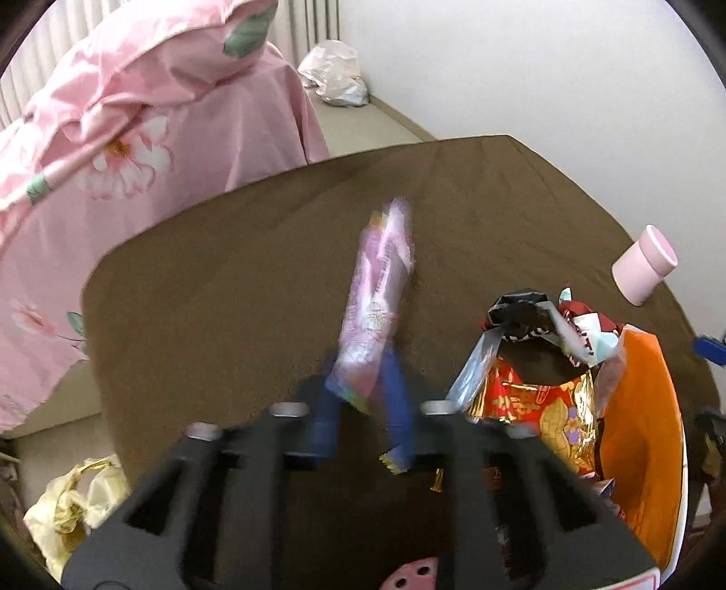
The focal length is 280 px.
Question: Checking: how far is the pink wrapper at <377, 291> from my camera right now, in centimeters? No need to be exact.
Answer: 12 centimeters.

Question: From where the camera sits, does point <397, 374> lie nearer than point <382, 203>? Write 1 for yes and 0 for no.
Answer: 1

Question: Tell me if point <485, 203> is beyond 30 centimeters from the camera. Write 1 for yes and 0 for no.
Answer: 0

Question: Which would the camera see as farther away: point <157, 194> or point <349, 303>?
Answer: Point <157, 194>.

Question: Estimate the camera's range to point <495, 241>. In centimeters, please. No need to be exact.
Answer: 20 centimeters.

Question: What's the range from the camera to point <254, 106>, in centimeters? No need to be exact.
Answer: 21 centimeters.

